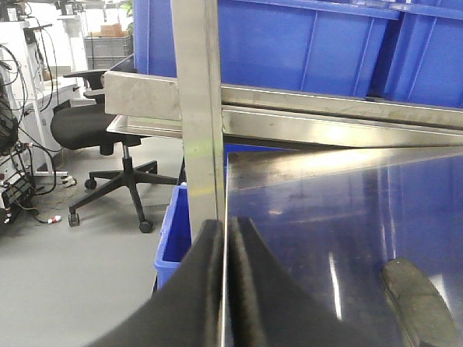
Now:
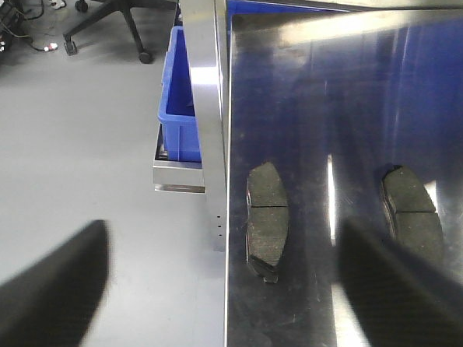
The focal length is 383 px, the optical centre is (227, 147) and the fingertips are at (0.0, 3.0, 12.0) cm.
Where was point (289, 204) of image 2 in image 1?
[290, 293]
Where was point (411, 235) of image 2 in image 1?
[417, 316]
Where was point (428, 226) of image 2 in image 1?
[434, 307]
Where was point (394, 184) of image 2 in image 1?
[393, 271]
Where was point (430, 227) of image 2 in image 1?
[436, 309]
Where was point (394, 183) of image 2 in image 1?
[393, 271]
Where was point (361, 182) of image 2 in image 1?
[361, 275]
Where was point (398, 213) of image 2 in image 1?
[400, 297]
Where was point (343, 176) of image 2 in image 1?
[343, 270]
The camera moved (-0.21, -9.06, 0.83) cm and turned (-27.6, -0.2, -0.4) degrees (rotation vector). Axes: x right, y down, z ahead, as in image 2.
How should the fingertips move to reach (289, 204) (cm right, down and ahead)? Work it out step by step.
Match in image 1: (290, 293)
Lens distortion: small
With the camera's turn undone = (290, 293) rotated by (27.6, 0.2, 0.4) degrees = (287, 102)
Shift in y = 102 - 204 = -102 px
Pixels from centre = 102 - 147 = -45 px
Depth = (focal length * move down - pixels from centre * move ahead) / shift = (383 * (-9.06) - (-45) * 0.83) / (-102) = (-3469.98 - (-37.35)) / (-102) = -3432.63 / (-102) = 33.7 cm
Right of the camera = (x - centre x) * depth / focal length = (289 - 227) * 33.7 / 383 = 5.5 cm
Down from the camera = (y - centre y) * depth / focal length = (204 - 147) * 33.7 / 383 = 5.0 cm
Offset = (right, down, depth) - fingertips = (5.5, 5.0, 33.7) - (0.0, 3.0, 12.0) = (5.5, 2.0, 21.7) cm
Between the fingers? no
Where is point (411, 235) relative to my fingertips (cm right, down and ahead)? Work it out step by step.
Match in image 1: (417, 316)
Lens distortion: small
With the camera's turn undone = (417, 316) rotated by (27.6, 0.2, 0.4) degrees = (402, 123)
Shift in y = 123 - 235 = -112 px
Pixels from centre = 123 - 147 = -24 px
Depth = (focal length * move down - pixels from centre * move ahead) / shift = (383 * (-9.06) - (-24) * 0.83) / (-112) = (-3469.98 - (-19.92)) / (-112) = -3450.06 / (-112) = 30.8 cm
Right of the camera ≈ 14.6 cm
Down from the camera ≈ 7.0 cm
Offset = (right, down, depth) - fingertips = (14.6, 7.0, 30.8) - (0.0, 3.0, 12.0) = (14.6, 4.0, 18.8) cm
Between the fingers? no
